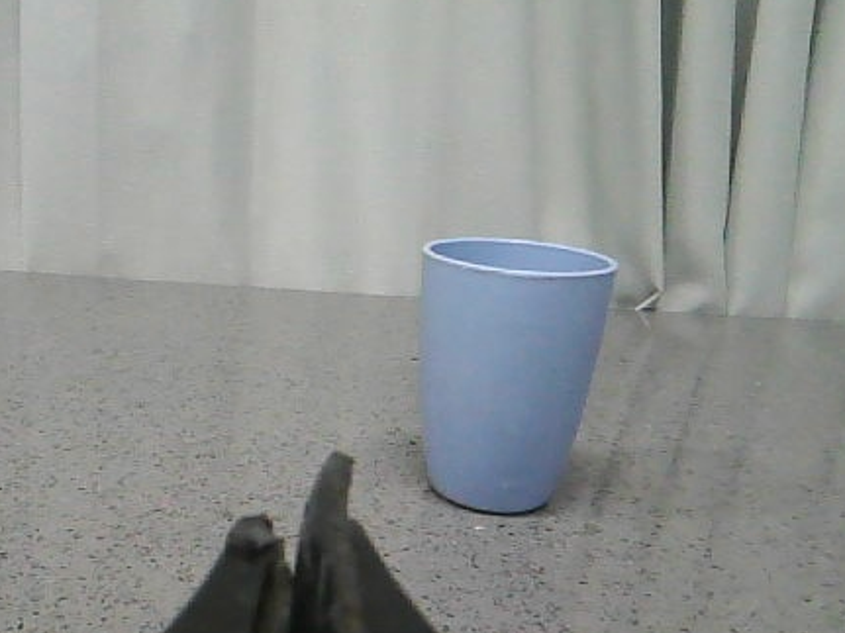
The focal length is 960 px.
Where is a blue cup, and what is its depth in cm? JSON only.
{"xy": [512, 312], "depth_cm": 36.7}
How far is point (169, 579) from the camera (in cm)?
33.9
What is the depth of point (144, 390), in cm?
53.2
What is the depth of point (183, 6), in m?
0.73
